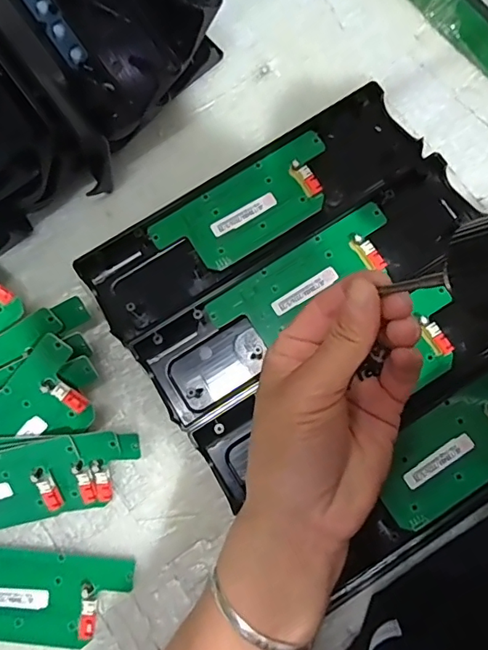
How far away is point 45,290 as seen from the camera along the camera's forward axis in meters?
0.353

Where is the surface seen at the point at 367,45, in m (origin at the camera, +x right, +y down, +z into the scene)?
(0.095, -0.214, 0.370)

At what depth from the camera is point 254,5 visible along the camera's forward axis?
378 millimetres

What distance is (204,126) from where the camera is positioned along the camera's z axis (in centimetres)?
36.5

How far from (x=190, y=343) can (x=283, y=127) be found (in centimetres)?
17.5

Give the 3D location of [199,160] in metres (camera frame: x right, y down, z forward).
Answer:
(-0.032, -0.121, 0.360)

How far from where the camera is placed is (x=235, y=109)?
36.7cm

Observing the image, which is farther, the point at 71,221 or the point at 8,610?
the point at 71,221

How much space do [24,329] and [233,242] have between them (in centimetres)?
14.6

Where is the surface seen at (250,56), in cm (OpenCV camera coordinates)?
(0.5, -20.7, 37.3)

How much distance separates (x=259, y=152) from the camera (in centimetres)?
35.0

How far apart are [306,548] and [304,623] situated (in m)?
0.040

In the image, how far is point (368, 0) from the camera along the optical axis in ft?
1.234

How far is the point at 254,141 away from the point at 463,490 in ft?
0.908

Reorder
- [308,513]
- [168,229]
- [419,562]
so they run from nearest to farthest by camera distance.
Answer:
1. [308,513]
2. [419,562]
3. [168,229]

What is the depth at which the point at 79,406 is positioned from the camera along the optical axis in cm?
30.0

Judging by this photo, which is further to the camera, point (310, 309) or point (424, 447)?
point (424, 447)

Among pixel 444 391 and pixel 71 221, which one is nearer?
pixel 444 391

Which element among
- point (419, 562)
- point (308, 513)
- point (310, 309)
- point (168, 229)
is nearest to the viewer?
point (308, 513)

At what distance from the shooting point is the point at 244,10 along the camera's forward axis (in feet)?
1.240

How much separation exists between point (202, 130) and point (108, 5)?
9.8 cm

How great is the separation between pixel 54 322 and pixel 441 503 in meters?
0.269

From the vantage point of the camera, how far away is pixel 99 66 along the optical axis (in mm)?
328
